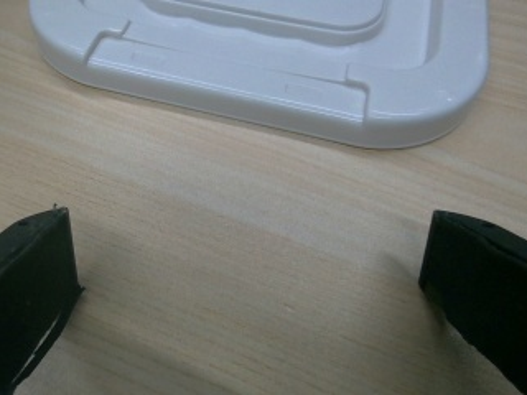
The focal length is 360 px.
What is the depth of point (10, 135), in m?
0.12
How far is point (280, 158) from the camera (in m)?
0.12
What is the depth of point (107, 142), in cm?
11.8
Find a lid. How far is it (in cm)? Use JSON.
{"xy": [392, 99], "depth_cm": 11.0}
